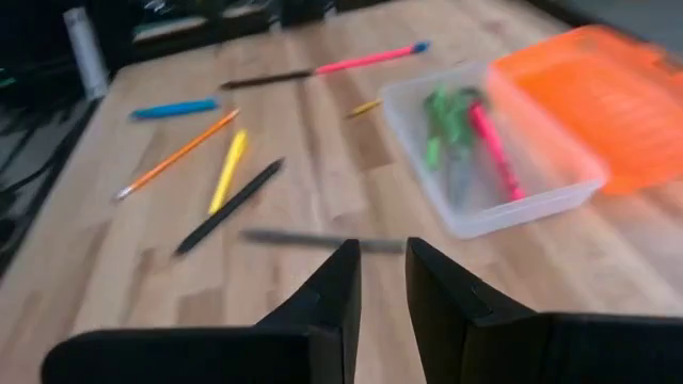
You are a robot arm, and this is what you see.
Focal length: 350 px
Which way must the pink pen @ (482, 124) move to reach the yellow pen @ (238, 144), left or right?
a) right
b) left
b)
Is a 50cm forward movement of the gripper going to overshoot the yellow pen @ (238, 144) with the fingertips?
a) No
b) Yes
b)
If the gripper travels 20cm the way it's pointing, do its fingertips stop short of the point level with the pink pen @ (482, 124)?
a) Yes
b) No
a)
